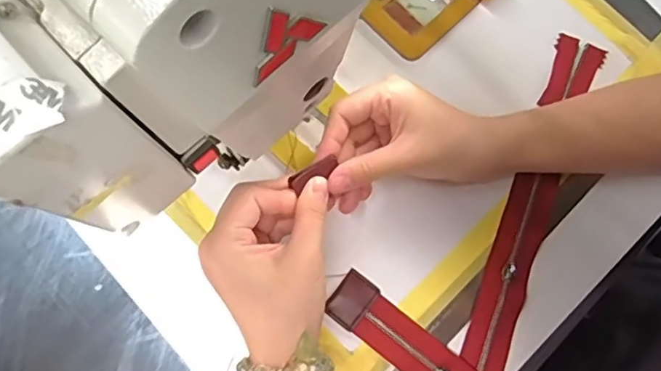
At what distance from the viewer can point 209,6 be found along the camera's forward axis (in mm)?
177

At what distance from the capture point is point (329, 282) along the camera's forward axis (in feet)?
1.303

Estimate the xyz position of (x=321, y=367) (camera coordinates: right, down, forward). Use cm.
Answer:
(-0.4, 10.2, 32.7)

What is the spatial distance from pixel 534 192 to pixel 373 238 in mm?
123

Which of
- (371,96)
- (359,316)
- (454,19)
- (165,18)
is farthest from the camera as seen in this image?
(454,19)

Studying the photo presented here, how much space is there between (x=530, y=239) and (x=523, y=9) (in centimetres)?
18.5

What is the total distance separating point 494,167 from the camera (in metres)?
0.373

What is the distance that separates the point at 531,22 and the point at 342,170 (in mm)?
212

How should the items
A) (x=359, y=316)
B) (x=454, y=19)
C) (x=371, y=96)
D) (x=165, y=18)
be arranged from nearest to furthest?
1. (x=165, y=18)
2. (x=371, y=96)
3. (x=359, y=316)
4. (x=454, y=19)

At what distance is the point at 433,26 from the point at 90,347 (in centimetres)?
33.3

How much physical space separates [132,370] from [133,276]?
60mm

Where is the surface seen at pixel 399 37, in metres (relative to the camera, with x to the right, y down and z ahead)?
(0.054, -0.115, 0.433)

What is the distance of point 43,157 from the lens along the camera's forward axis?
0.578 ft

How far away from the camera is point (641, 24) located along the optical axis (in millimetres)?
438

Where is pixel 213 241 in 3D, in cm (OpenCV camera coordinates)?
(-6.3, 3.0, 32.3)

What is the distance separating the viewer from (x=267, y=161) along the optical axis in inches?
16.31

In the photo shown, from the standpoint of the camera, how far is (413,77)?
43.1 cm

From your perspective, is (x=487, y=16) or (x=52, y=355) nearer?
(x=52, y=355)

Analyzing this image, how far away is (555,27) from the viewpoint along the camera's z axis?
0.437 metres

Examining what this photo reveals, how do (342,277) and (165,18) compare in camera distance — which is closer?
(165,18)

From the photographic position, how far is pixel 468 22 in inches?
17.24

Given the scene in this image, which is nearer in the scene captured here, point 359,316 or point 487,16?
point 359,316

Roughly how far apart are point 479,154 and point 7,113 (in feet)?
0.887
